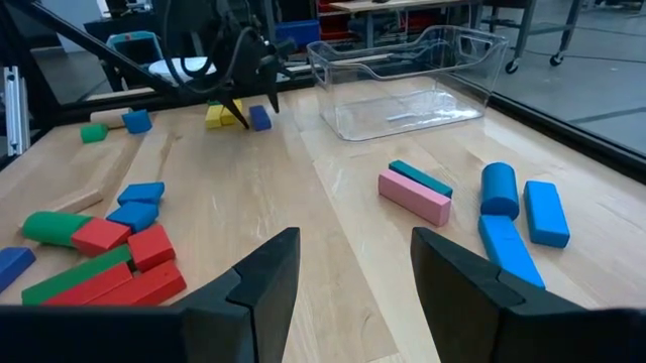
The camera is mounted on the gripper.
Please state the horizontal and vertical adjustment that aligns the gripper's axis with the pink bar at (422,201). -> Right: 7.6 cm; down: 6.4 cm
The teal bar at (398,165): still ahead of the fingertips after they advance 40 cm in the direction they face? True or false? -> False
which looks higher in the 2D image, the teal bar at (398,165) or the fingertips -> The teal bar at (398,165)
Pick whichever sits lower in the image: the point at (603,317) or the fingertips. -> The point at (603,317)
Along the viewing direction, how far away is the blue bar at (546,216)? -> 27.1 cm
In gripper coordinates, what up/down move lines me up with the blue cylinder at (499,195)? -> Down: 5.2 cm
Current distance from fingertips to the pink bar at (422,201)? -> 20.3 cm
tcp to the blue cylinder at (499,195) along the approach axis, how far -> 16.2 cm
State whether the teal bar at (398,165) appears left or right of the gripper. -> Right
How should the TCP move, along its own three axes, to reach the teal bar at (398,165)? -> Right: 6.3 cm; down: 4.7 cm; forward: 22.6 cm
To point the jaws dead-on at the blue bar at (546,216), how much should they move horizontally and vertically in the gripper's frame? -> Right: 17.3 cm; down: 6.6 cm
